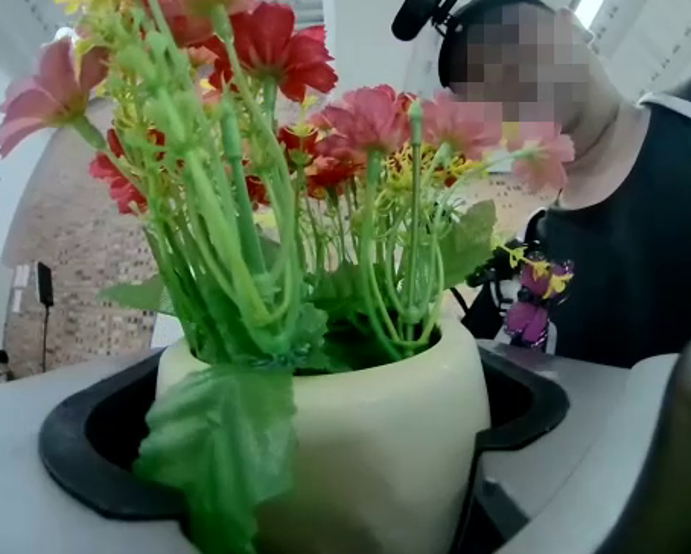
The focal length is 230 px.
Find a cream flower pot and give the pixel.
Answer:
(379, 442)

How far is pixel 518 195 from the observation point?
6.131 ft

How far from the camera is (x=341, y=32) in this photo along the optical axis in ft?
2.331

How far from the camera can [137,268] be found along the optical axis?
4.878 feet

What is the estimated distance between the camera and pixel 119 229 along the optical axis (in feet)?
5.058

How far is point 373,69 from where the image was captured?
925mm

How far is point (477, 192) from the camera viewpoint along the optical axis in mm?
1831

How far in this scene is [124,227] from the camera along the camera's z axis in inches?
61.01

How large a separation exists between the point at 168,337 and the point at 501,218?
8.904ft

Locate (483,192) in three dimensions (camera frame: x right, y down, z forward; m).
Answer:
(1.247, -0.707, 1.837)

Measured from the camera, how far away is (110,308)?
54.81 inches

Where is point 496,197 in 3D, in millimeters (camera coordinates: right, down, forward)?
(1388, -668, 1839)
